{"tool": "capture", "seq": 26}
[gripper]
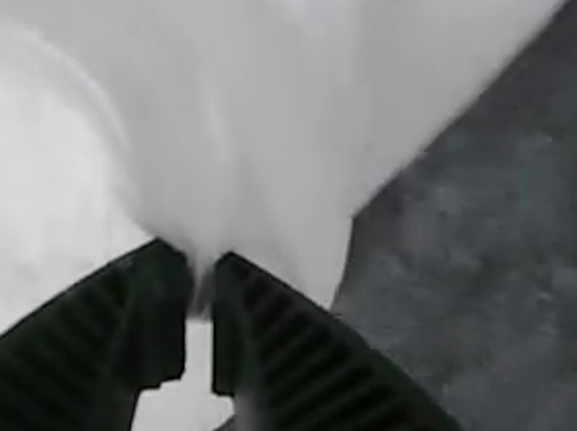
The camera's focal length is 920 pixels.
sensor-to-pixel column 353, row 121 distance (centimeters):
17.4
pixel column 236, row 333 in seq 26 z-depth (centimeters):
11.6
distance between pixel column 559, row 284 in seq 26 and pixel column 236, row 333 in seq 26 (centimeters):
11.7
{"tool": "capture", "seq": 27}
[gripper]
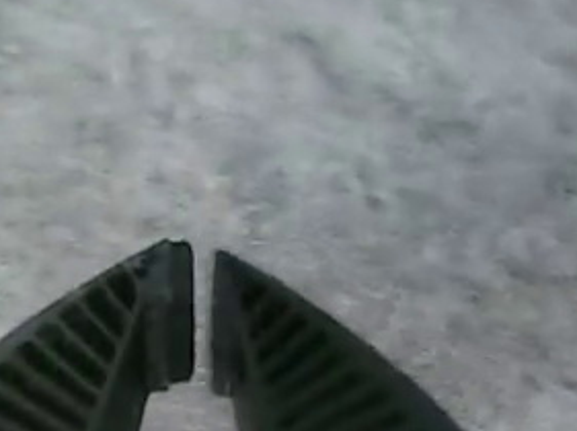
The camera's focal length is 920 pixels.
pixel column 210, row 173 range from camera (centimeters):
19.4
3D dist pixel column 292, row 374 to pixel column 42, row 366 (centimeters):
2.8
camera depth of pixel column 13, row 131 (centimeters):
19.0
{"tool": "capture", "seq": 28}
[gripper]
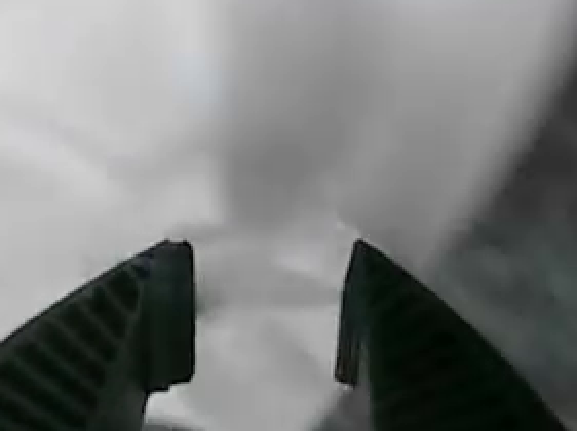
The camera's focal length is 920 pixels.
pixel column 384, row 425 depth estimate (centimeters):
9.6
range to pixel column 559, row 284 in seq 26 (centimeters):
21.2
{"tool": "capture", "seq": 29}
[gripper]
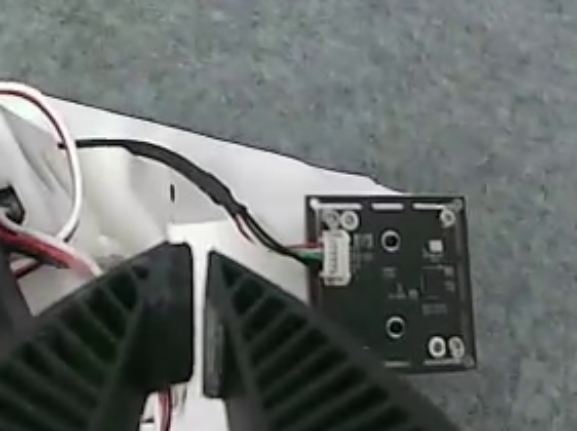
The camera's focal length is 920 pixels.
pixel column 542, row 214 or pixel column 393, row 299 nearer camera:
pixel column 393, row 299
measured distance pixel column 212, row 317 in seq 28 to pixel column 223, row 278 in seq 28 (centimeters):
0.8
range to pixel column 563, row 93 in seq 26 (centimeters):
19.1
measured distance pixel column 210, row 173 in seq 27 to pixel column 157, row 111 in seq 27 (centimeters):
1.8
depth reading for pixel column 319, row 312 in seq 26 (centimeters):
11.8
